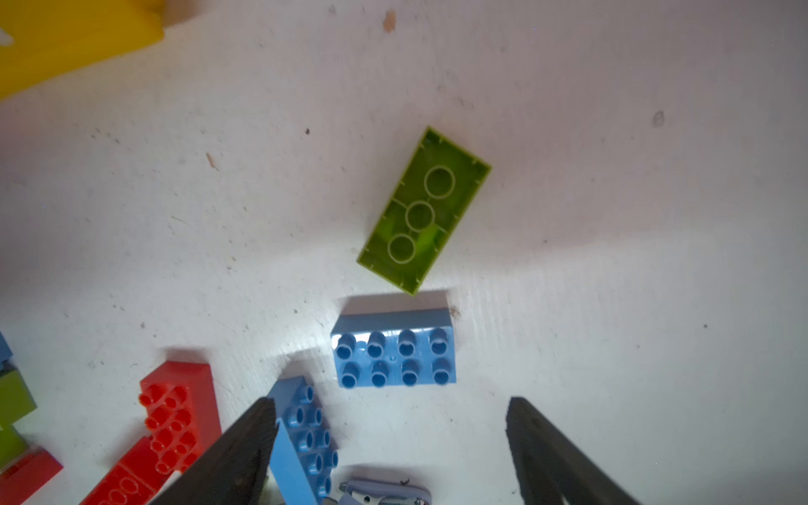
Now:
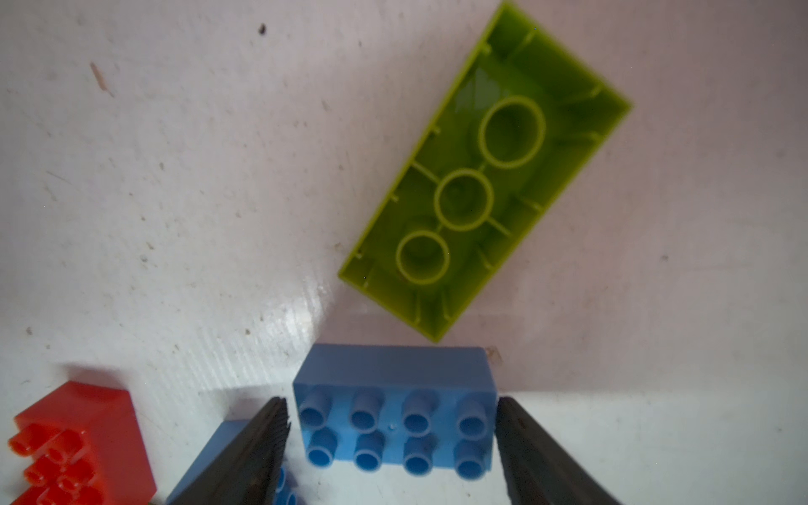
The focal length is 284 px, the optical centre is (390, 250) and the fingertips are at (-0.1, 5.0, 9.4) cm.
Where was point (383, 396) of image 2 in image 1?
[385, 338]
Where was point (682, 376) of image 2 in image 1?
[572, 315]
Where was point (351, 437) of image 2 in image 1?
[367, 367]
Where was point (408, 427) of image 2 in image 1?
[402, 353]
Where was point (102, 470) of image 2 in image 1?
[196, 418]
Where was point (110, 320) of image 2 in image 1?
[201, 312]
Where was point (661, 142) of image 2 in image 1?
[529, 179]
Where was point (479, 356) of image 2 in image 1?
[445, 312]
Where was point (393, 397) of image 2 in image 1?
[391, 338]
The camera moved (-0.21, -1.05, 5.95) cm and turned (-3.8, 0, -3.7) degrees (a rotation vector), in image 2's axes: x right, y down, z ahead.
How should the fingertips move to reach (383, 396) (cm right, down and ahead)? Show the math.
In image 1: (385, 338)
Lens distortion: small
Corrected for the turn = (385, 338) rotated by (3.8, 0, 3.7) degrees = (380, 317)
Disparity in y = 317 - 396 = -79 px
Pixels from centre = 317 - 250 = 67 px
Depth = (focal length * move down - pixels from centre * move ahead) / disparity = (284 * (-1.05) - 67 * 5.95) / (-79) = (-298.2 - 398.65) / (-79) = -696.85 / (-79) = 8.8 cm
Right of the camera: about -0.2 cm
Down from the camera: about 4.2 cm
From the fingertips = (right, down, depth) - fingertips = (-0.2, 4.2, 8.8) - (-0.1, 5.0, 9.4) = (-0.1, -0.8, -0.6) cm
Would closing now pinch that exact spot? yes
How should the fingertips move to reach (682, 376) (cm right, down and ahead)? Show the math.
In image 1: (572, 315)
Lens distortion: small
Corrected for the turn = (572, 315) rotated by (3.8, 0, 3.7) degrees = (566, 307)
Disparity in x = 566 - 682 = -116 px
Pixels from centre = 566 - 390 = 176 px
Depth = (focal length * move right - pixels from centre * move ahead) / disparity = (284 * (-0.21) - 176 * 5.95) / (-116) = (-59.64 - 1047.2) / (-116) = -1106.84 / (-116) = 9.5 cm
Right of the camera: about 9.8 cm
Down from the camera: about 4.0 cm
From the fingertips = (right, down, depth) - fingertips = (9.8, 4.0, 9.5) - (-0.1, 5.0, 9.4) = (9.9, -1.0, 0.1) cm
Would closing now pinch that exact spot? no
